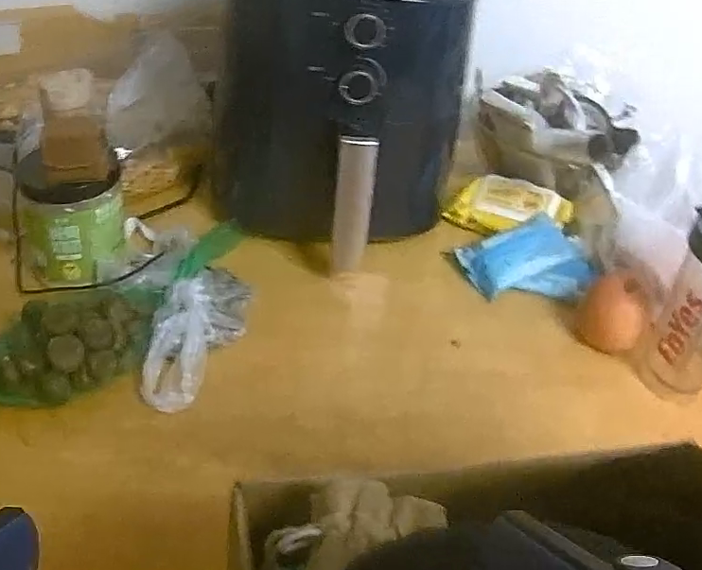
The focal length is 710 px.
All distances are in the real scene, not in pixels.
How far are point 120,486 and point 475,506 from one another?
264mm

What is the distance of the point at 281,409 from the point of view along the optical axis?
53.8 cm

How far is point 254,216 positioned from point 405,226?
0.153m

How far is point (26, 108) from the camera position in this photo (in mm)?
712

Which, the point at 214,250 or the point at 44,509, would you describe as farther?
the point at 214,250

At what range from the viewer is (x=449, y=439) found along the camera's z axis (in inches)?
21.24

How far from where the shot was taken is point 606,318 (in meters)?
0.625

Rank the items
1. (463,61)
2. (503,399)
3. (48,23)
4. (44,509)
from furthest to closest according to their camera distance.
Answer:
(48,23)
(463,61)
(503,399)
(44,509)

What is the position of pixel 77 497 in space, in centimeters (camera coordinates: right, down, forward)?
(-18.9, 14.7, 44.6)

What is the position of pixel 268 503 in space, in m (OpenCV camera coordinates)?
(-0.036, 0.096, 0.299)

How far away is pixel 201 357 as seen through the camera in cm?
55.8

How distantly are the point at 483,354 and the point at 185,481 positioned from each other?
28.9 cm

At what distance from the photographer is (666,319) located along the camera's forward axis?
0.588 m

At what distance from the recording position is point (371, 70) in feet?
1.952

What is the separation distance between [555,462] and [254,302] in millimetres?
367

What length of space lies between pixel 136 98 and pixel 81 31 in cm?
18.2

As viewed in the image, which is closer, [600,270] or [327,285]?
[327,285]

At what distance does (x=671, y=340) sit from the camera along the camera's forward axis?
58.4 cm

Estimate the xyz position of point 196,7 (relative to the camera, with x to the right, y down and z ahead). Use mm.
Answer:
(-201, -385, 896)

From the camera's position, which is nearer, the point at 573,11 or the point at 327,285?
the point at 327,285

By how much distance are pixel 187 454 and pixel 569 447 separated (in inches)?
11.99

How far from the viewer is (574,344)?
65.0 cm

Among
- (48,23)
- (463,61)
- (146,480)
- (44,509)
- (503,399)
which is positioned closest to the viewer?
(44,509)
